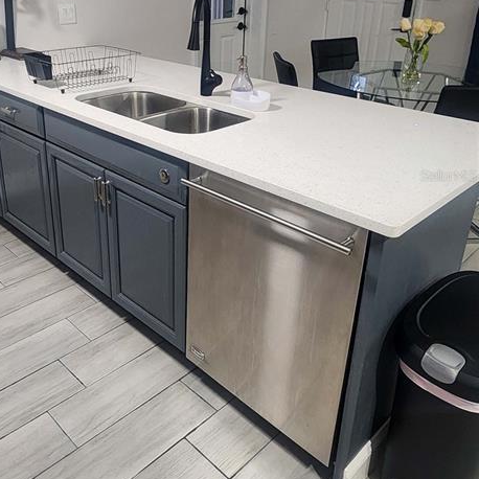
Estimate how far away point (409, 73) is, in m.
3.11
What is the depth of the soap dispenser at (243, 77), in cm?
208.4
